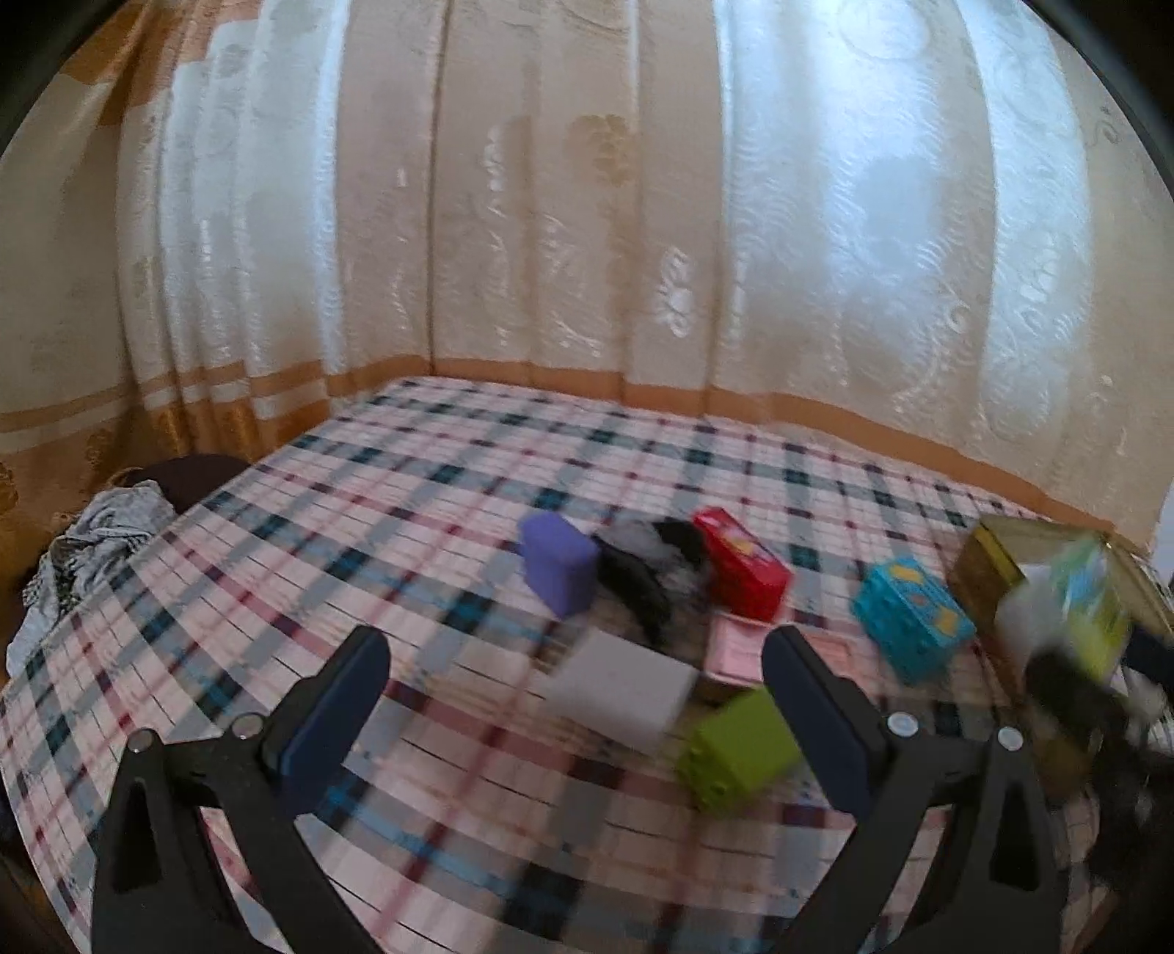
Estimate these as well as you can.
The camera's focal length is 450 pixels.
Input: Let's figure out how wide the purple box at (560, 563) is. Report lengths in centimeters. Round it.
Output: Edge to edge, the purple box at (560, 563) spans 5 cm.
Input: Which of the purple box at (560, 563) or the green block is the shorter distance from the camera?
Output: When the purple box at (560, 563) and the green block are compared by distance to the camera, the closer is the green block.
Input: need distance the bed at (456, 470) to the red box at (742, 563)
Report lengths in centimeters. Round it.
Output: As the crow flies, the bed to the red box at (742, 563) is 22 cm.
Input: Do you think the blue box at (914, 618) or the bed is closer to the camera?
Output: Comparing the blue box at (914, 618) with the bed, the nearer to the camera is the blue box.
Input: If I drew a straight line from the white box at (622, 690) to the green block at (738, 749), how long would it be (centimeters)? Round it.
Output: The 3D distance between the white box at (622, 690) and the green block comes to 5 cm.
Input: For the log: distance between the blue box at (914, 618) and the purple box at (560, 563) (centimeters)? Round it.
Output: The distance from the blue box at (914, 618) to the purple box at (560, 563) is 18 cm.
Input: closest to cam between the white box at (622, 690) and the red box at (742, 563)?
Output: Weighing the white box at (622, 690) against the red box at (742, 563) for camera distance, the nearer is the white box.
